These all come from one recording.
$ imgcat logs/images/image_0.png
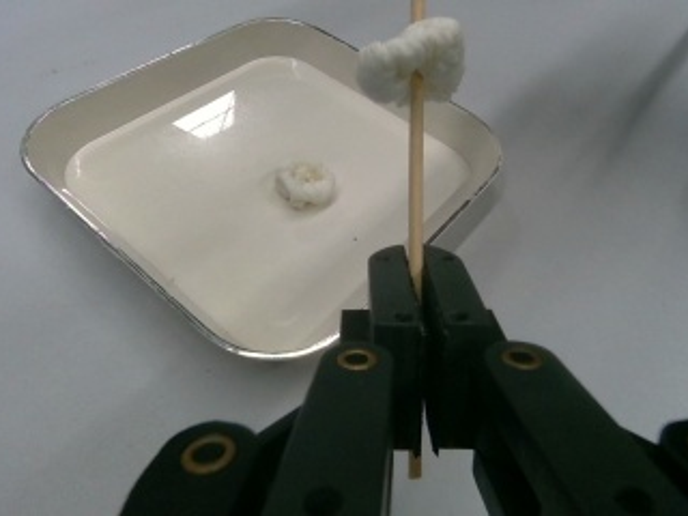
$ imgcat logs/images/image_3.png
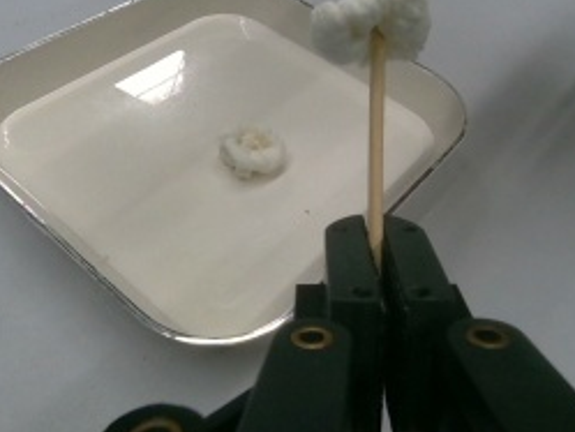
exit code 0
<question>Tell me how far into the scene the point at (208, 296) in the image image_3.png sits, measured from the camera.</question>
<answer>159mm.</answer>
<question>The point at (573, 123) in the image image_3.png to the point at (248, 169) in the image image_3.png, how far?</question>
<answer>152mm.</answer>
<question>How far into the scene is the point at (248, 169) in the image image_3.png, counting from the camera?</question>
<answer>183mm.</answer>
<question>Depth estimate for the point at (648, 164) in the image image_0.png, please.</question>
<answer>230mm.</answer>
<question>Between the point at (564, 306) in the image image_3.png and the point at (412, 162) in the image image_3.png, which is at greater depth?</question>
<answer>The point at (412, 162) in the image image_3.png.</answer>
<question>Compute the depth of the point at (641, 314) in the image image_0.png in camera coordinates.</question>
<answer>177mm.</answer>
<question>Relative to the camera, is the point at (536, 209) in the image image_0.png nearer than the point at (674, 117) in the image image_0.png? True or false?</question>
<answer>True.</answer>
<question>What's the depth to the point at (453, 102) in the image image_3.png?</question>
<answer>199mm.</answer>
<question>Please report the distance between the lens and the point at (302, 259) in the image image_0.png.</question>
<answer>177mm.</answer>
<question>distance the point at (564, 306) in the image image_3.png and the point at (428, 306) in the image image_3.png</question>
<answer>119mm.</answer>
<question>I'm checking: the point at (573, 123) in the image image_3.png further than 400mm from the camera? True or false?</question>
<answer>False.</answer>
